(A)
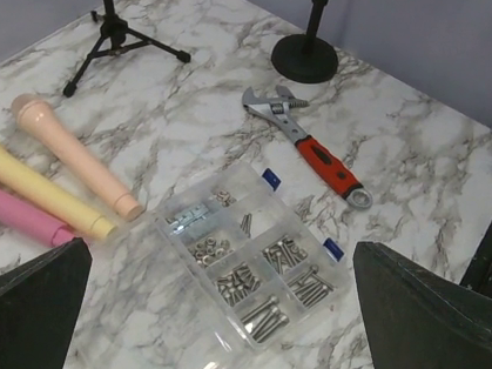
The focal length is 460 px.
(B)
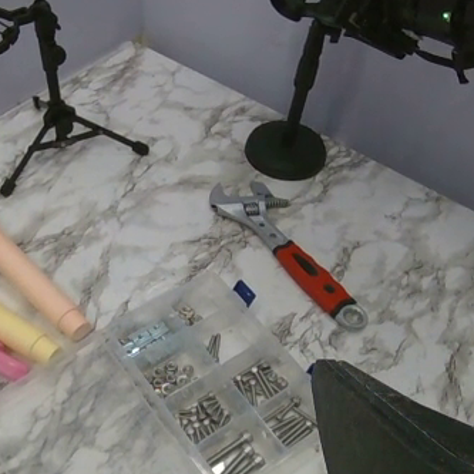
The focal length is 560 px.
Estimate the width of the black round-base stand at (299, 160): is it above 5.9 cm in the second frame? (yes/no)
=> Yes.
